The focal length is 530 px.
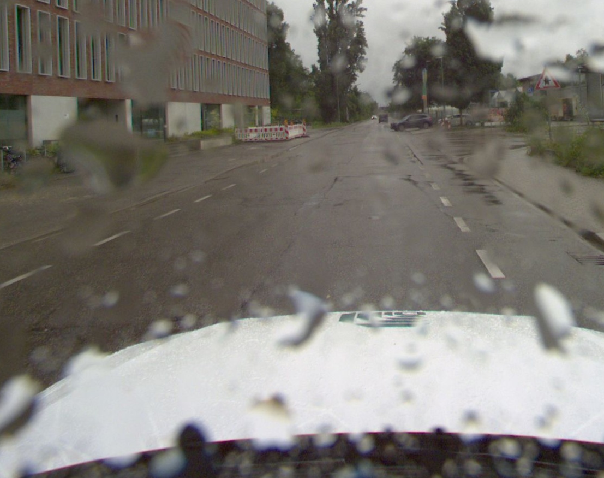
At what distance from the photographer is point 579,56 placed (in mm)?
15260

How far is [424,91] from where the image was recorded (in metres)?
64.4

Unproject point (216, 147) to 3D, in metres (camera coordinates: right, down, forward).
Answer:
(-5.33, -5.84, 34.72)

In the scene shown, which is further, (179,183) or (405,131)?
(405,131)

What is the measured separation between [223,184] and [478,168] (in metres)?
7.38

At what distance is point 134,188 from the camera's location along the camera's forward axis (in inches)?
619

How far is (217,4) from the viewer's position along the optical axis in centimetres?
4585

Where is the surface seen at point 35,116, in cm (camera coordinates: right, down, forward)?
(-1191, -561, 2525)

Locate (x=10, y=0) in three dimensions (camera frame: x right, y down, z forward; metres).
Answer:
(-12.39, -10.05, 22.84)

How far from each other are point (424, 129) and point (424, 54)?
19.5 meters

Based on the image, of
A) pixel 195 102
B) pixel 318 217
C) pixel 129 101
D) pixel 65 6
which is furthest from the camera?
pixel 195 102

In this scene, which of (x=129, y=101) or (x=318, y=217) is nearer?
(x=318, y=217)

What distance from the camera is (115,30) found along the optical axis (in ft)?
100

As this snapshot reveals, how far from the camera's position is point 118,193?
14958 millimetres

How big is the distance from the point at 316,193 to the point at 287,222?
326 centimetres

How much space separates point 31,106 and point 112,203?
49.4ft

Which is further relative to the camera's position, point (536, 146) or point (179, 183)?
point (179, 183)

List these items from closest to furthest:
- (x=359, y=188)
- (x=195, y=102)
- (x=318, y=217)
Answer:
(x=318, y=217)
(x=359, y=188)
(x=195, y=102)

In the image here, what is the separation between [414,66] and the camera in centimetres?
6793

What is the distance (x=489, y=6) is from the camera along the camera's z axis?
4298cm

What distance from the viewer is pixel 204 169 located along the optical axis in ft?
68.9

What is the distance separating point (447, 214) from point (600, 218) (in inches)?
87.1

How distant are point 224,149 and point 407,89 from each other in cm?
4135
